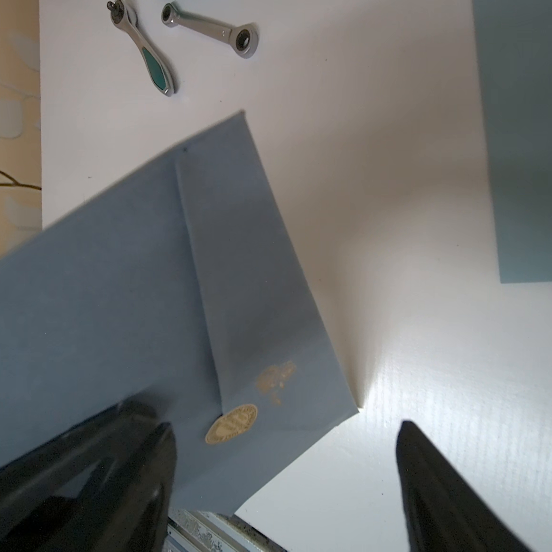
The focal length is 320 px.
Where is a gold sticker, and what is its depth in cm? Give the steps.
Position in the image: (231, 424)
Endpoints: (205, 440), (257, 410)
Size in pixels = √((257 − 205)² + (440 − 410)²) = 60 px
Real size ≈ 2.7 cm
Distance = focal length × real size ÷ size in pixels = 320 × 2.7 ÷ 60 = 14.4 cm
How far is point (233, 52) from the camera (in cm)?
28.9
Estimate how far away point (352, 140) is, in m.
0.229
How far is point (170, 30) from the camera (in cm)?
33.8
